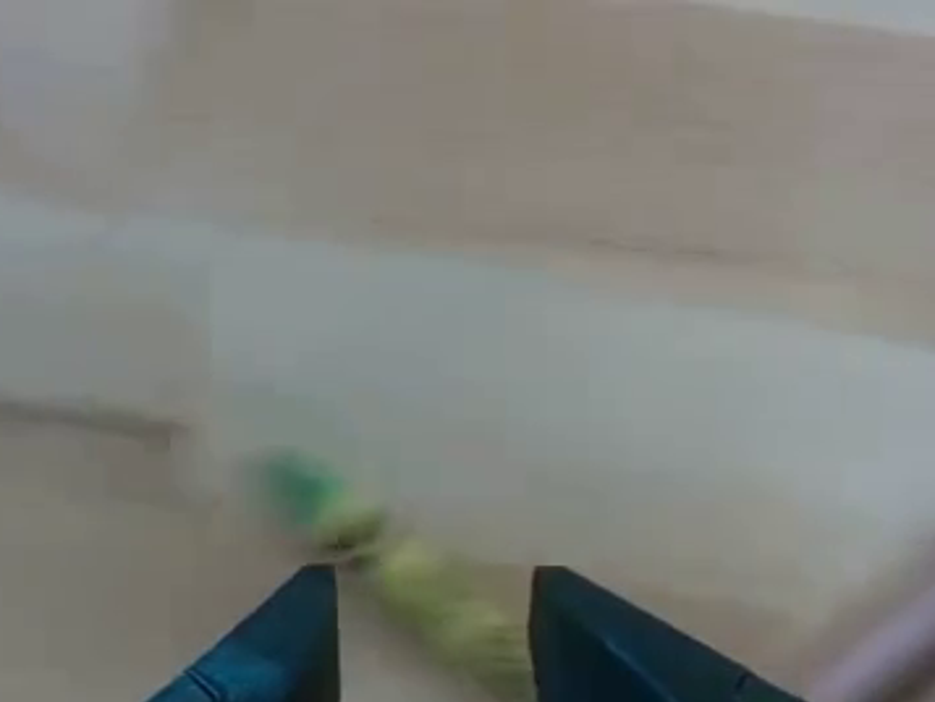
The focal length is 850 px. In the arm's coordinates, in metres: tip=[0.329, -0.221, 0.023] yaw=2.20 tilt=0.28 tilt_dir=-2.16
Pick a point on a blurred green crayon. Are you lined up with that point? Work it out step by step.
Blurred green crayon: pixel (394, 577)
Spot straight below the gripper: (457, 571)
Gap right in the image ≈ -0.009 m
Gap up in the image ≈ -0.001 m
Image right, in the arm's axes = (cos(yaw), sin(yaw)) = (cos(2.20), sin(2.20)) = (-0.589, 0.808)
Image up, in the arm's axes = (-sin(yaw), cos(yaw)) = (-0.808, -0.589)
Move = gap right * image right + gap up * image up = -0.009 * (-0.589, 0.808) + (-0.001) * (-0.808, -0.589) = (0.006, -0.007) m
New position = tip + move = (0.329, -0.221) + (0.006, -0.007) = (0.335, -0.228) m
Length of the move = sqrt(0.006^2 + (-0.007)^2) = 0.009 m
Lined up (within 0.02 m)? 0.009 < 0.02, so yes
